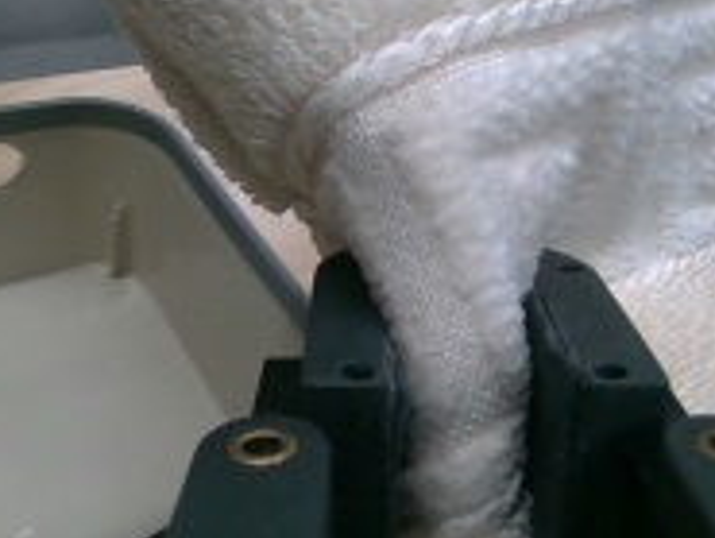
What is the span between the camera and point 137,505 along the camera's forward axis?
12.26 inches

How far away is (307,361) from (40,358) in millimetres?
301

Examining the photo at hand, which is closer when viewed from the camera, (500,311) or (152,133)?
(500,311)

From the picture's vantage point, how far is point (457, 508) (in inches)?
3.44

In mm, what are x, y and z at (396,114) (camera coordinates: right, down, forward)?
(4, -16, 85)

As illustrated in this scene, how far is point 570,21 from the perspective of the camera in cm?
9.6

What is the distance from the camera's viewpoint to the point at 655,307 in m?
0.11

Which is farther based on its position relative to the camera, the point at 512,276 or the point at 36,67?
the point at 36,67

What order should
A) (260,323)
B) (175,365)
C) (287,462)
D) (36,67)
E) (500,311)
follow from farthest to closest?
(36,67) → (175,365) → (260,323) → (500,311) → (287,462)

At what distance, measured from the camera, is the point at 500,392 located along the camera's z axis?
8.8cm

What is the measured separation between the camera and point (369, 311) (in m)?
0.09

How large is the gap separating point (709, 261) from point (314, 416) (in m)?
0.07

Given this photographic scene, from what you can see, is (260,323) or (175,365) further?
(175,365)

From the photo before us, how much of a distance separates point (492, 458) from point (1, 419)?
285 mm

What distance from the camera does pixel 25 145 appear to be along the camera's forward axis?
1.120 feet

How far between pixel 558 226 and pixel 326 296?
30mm

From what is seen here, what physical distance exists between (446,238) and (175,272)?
0.948 feet

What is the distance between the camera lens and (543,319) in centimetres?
8.7

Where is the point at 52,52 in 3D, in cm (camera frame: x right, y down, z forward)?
(-58.4, -41.4, 160.4)

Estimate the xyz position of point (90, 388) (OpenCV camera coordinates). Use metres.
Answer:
(-0.109, 0.049, 0.344)

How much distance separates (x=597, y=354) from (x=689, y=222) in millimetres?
46

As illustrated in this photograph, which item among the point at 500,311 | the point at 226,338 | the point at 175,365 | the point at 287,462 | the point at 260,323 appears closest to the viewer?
the point at 287,462

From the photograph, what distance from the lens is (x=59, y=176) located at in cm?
35.7
